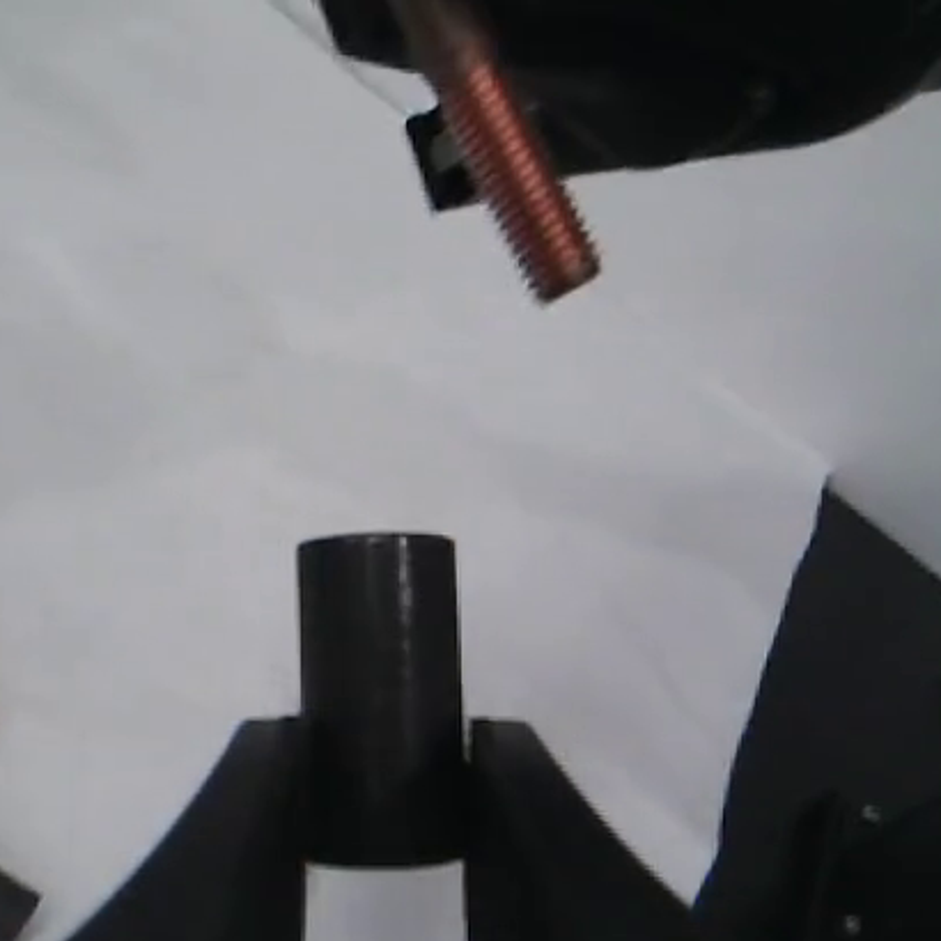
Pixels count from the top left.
**Width across the black sleeve, please. Measure in centimetres. Leave out the unit.**
1.7

**What is the longest measurement of the black sleeve in centimetres? Leave out the unit.**
3.4

